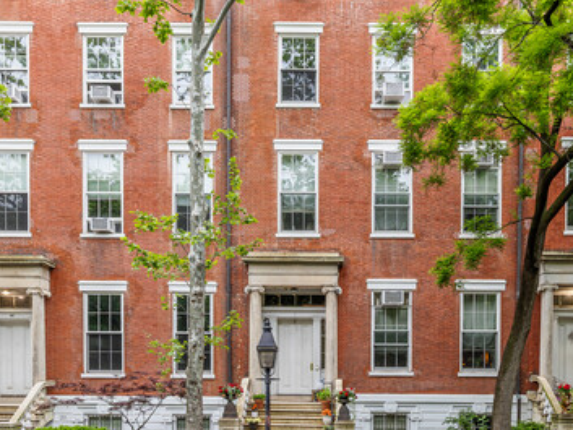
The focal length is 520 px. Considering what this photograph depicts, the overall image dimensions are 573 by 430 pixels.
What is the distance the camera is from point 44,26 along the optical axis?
15.6 metres

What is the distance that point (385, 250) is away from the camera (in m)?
15.5

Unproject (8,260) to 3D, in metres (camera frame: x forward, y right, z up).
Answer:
(14.67, -7.69, -1.24)

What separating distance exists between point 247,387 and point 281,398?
1.28 metres

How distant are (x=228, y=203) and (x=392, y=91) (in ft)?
21.3

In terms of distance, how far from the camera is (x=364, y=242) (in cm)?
1558

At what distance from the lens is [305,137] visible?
15.6 metres

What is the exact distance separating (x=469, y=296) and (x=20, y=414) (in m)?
12.6

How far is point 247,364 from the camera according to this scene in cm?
1539

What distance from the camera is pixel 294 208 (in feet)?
51.4

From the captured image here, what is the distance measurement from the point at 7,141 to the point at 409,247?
12.4m

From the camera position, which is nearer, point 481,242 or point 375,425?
point 481,242

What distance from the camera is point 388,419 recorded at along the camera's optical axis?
608 inches

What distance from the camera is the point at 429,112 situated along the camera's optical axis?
11.0 meters

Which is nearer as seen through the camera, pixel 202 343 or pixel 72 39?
pixel 202 343

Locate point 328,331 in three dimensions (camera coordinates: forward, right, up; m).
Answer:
(14.95, 1.21, -3.30)

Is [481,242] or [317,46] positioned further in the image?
[317,46]

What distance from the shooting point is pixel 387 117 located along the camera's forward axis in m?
15.5

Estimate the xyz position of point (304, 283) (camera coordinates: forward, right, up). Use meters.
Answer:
(14.87, 0.52, -1.92)

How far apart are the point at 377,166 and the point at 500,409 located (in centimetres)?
722

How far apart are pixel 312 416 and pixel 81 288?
7.55 m
